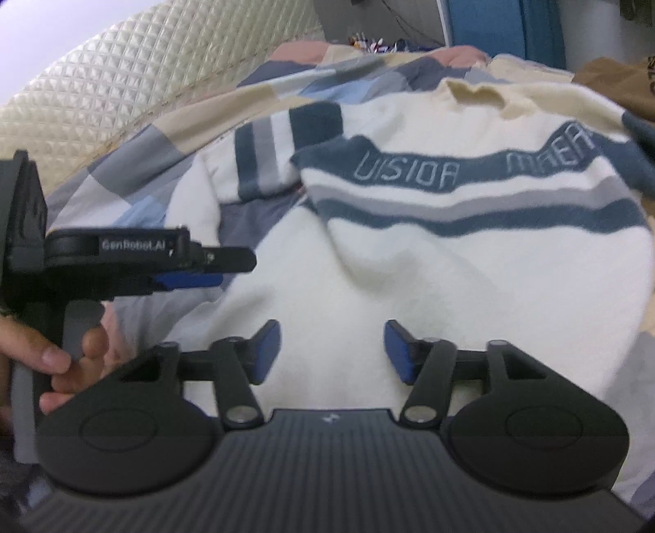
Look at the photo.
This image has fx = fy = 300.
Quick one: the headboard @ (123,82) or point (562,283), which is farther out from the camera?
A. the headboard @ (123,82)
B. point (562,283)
A
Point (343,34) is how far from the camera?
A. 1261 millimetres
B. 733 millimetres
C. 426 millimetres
A
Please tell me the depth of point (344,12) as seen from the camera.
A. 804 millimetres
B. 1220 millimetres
B
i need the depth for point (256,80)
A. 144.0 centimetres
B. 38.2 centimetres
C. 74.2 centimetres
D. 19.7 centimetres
C
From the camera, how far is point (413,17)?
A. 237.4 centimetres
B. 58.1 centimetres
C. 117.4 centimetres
C
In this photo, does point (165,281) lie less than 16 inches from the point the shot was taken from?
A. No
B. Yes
B
